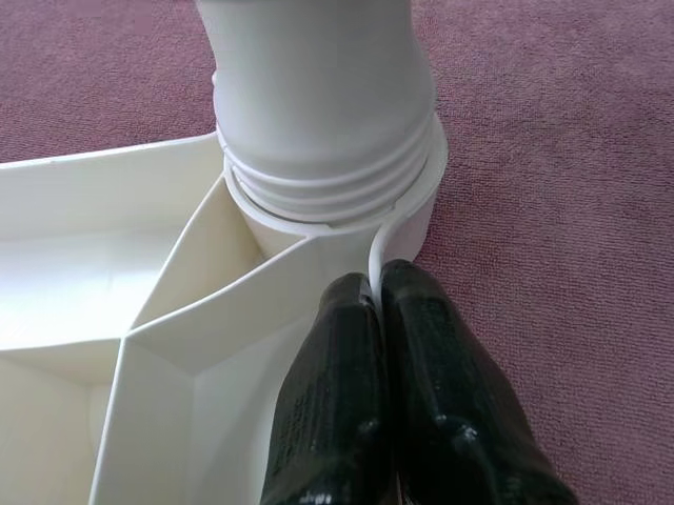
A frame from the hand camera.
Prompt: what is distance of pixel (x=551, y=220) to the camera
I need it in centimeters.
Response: Around 16.4 centimeters.

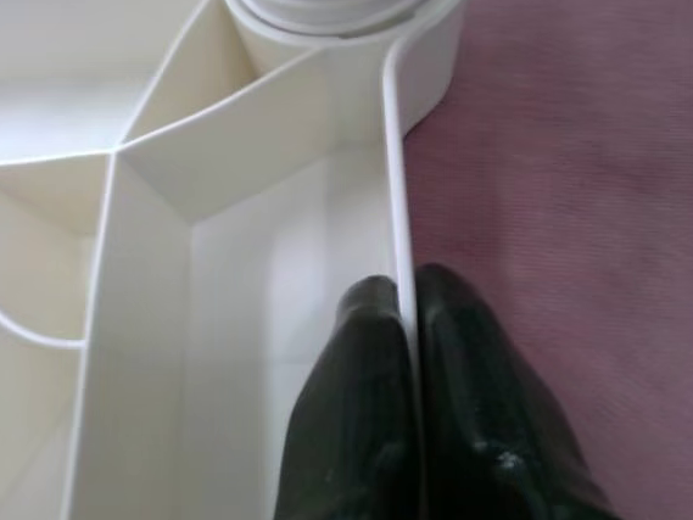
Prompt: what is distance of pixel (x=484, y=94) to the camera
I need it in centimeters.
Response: Around 14.3 centimeters.

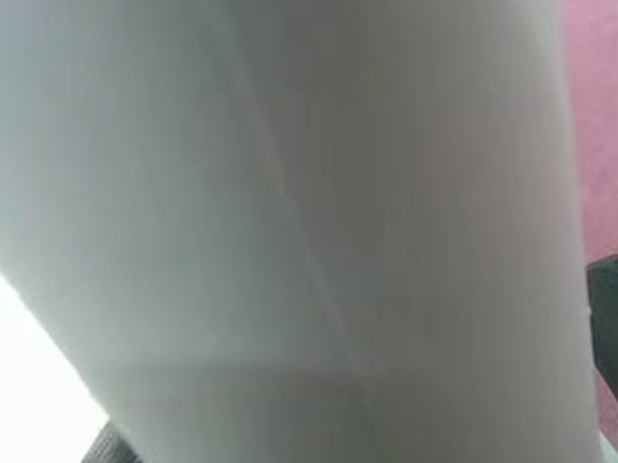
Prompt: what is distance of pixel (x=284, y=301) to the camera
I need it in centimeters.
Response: Around 5.8 centimeters.

